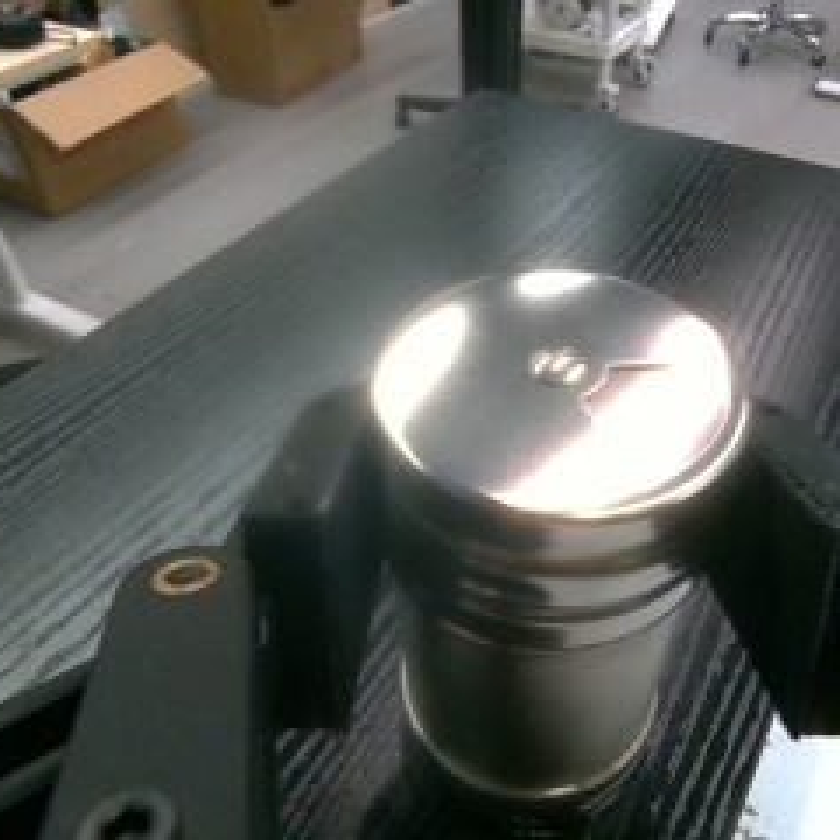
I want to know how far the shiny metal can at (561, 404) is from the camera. 8.0 centimetres.
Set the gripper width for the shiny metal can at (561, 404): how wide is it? Around 3.3 centimetres, I'd say.
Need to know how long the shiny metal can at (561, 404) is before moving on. I'd put the shiny metal can at (561, 404) at 6.8 centimetres.
